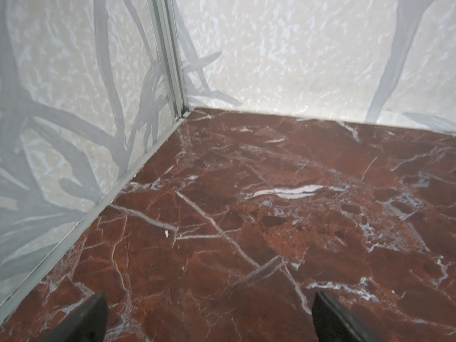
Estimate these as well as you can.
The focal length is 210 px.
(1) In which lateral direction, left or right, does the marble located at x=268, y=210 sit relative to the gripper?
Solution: Right, judging by the image.
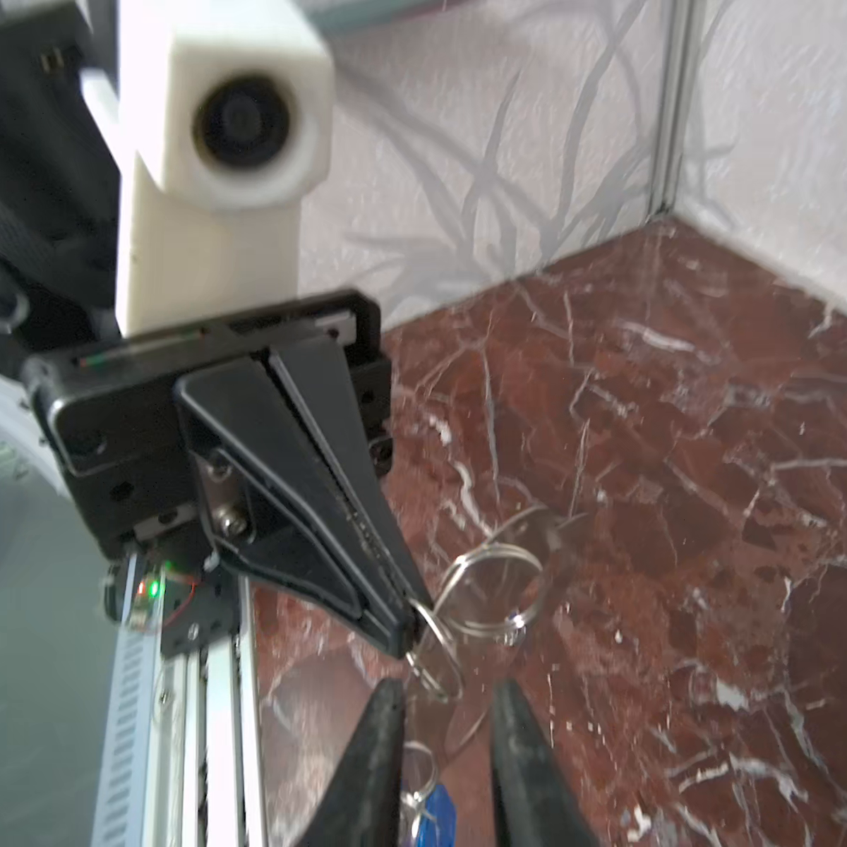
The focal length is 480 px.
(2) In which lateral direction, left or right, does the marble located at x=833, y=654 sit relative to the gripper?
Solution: Right, judging by the image.
